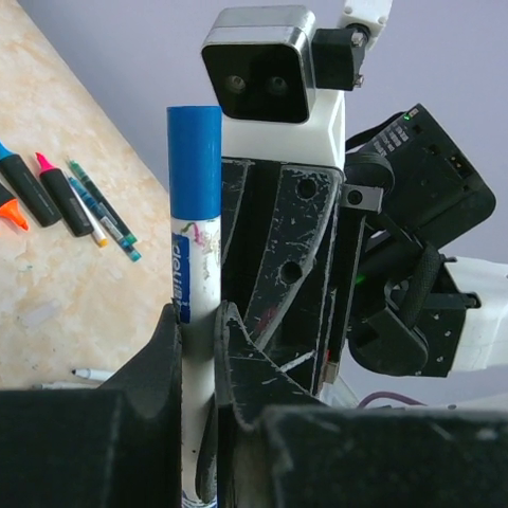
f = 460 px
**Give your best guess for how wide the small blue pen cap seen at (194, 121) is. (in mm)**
Somewhere near 14 mm.

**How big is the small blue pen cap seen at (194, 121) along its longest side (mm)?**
Around 31 mm, longest side.

